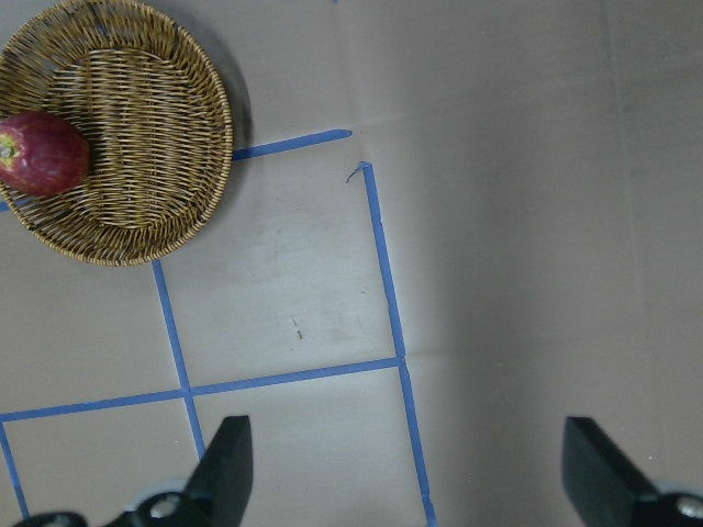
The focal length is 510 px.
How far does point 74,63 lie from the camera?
498 mm

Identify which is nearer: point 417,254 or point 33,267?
point 417,254

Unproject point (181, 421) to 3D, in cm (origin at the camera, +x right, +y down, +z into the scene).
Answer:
(-20.0, 17.6, 57.1)

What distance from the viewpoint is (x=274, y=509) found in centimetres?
58.1

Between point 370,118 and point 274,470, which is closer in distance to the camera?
point 370,118

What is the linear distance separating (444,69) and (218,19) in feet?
0.720

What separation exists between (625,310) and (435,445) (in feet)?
0.780

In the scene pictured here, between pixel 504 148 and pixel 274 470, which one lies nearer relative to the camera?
pixel 504 148

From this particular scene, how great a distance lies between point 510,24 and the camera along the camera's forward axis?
0.462 meters

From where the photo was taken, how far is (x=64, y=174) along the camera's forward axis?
1.568ft

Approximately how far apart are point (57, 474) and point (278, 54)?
1.770 ft

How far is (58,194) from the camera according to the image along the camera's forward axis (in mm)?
519

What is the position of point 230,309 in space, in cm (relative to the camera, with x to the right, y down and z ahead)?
(-13.8, 4.8, 54.0)

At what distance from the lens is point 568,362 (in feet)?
1.698

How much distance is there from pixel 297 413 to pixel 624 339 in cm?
34.5

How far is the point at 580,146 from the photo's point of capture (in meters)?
0.476

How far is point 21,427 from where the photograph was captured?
23.28 inches

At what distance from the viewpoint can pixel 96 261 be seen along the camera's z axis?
0.508m

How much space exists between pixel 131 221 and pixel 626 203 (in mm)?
487

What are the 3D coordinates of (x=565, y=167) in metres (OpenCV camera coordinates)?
(0.191, -0.090, 0.481)

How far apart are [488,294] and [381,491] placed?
0.817ft
